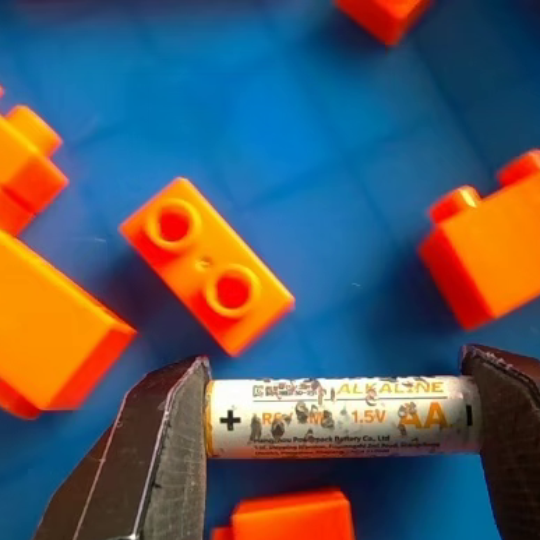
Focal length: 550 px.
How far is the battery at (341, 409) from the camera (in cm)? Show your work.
True size ≈ 1.4 cm
Opposite edges: (341, 378), (343, 456)
Size in the image = √((343 - 341)² + (456 - 378)²) = 78 px
Depth = focal length × true size / size in the image = 550 × 1.4 / 78 = 9.9 cm
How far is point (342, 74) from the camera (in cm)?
11.8
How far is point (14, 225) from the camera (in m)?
0.107
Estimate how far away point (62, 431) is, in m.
0.108
